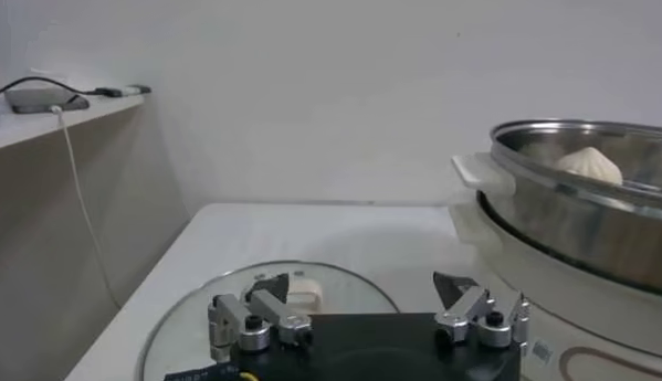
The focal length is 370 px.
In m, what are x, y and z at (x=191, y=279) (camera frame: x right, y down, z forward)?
(-0.194, 0.125, 0.510)

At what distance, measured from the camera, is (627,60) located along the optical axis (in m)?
0.62

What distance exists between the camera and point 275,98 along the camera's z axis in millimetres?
677

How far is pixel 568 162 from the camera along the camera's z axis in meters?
0.42

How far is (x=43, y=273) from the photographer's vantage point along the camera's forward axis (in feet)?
2.72

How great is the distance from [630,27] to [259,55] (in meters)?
0.64

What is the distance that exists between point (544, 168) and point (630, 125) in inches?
10.60

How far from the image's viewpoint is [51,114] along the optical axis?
18.71 inches

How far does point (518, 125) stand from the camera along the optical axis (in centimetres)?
44.5

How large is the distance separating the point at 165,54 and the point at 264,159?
0.832ft

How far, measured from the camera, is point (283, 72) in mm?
659

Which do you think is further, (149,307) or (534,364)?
(149,307)

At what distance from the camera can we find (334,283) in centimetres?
49.9

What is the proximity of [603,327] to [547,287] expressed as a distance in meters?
0.05

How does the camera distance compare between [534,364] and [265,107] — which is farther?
[265,107]

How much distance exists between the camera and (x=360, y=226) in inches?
25.71

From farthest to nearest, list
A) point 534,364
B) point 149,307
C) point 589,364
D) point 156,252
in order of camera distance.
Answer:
point 156,252, point 149,307, point 534,364, point 589,364

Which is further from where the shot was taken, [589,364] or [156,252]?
[156,252]

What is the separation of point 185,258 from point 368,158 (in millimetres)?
372

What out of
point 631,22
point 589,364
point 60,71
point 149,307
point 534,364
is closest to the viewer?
point 589,364

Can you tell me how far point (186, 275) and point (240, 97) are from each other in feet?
1.10

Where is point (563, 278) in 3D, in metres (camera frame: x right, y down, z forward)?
(0.193, 0.073, 0.294)

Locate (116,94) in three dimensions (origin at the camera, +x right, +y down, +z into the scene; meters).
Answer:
(-0.360, -0.161, 0.621)
